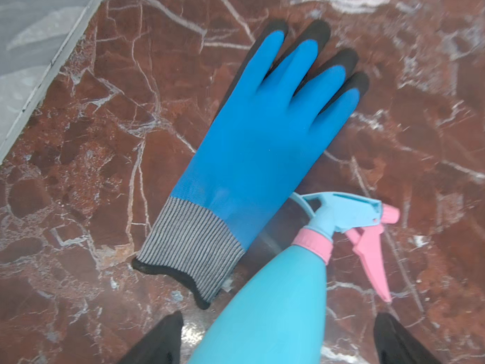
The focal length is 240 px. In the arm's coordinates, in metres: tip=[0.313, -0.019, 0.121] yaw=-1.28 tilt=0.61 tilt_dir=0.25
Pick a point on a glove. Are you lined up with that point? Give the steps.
Glove: at (283, 114)
Going straight down, the gripper lands at: (273, 288)
Offset right in the image ~ 0.009 m
Offset up in the image ~ 0.124 m
Image right, in the arm's axes = (cos(yaw), sin(yaw)) = (cos(-1.28), sin(-1.28)) = (0.287, -0.958)
Image up, in the arm's axes = (-sin(yaw), cos(yaw)) = (0.958, 0.287)
Move = offset right * image right + offset up * image up = 0.009 * (0.287, -0.958) + 0.124 * (0.958, 0.287) = (0.121, 0.027) m
New position = tip + move = (0.313, -0.019) + (0.121, 0.027) = (0.434, 0.008) m
Length of the move = sqrt(0.121**2 + 0.027**2) = 0.124 m
Lined up (within 0.02 m)? 0.124 >= 0.02, so no
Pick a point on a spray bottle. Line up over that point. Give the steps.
Spray bottle: at (255, 357)
Going straight down, the gripper lands at: (273, 288)
Offset right in the image ~ -0.011 m
Offset up in the image ~ -0.032 m
Image right, in the arm's axes = (cos(yaw), sin(yaw)) = (cos(-1.28), sin(-1.28)) = (0.287, -0.958)
Image up, in the arm's axes = (-sin(yaw), cos(yaw)) = (0.958, 0.287)
Move = offset right * image right + offset up * image up = -0.011 * (0.287, -0.958) + (-0.032) * (0.958, 0.287) = (-0.034, 0.001) m
New position = tip + move = (0.313, -0.019) + (-0.034, 0.001) = (0.279, -0.018) m
Length of the move = sqrt((-0.034)**2 + 0.001**2) = 0.034 m
Lined up before the move (within 0.02 m)? 0.034 >= 0.02, so no
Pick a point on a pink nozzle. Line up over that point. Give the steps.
Pink nozzle: at (390, 213)
Going straight down, the gripper lands at: (273, 288)
Offset right in the image ~ 0.100 m
Offset up in the image ~ 0.047 m
Image right, in the arm's axes = (cos(yaw), sin(yaw)) = (cos(-1.28), sin(-1.28)) = (0.287, -0.958)
Image up, in the arm's axes = (-sin(yaw), cos(yaw)) = (0.958, 0.287)
Move = offset right * image right + offset up * image up = 0.100 * (0.287, -0.958) + 0.047 * (0.958, 0.287) = (0.074, -0.082) m
New position = tip + move = (0.313, -0.019) + (0.074, -0.082) = (0.387, -0.101) m
Length of the move = sqrt(0.074**2 + (-0.082)**2) = 0.110 m
Lined up before the move (within 0.02 m)? 0.110 >= 0.02, so no
